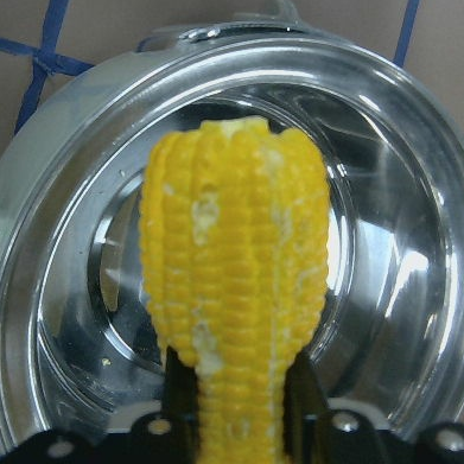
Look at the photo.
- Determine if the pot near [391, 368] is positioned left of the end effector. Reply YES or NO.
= NO
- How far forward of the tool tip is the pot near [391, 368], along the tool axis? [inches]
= 5.4
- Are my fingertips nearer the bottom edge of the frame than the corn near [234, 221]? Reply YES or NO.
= YES
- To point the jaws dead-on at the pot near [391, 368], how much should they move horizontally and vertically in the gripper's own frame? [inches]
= 3.8 to the right, 2.4 down
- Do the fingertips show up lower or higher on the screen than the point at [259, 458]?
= higher
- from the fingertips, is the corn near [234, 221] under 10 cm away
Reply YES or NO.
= YES
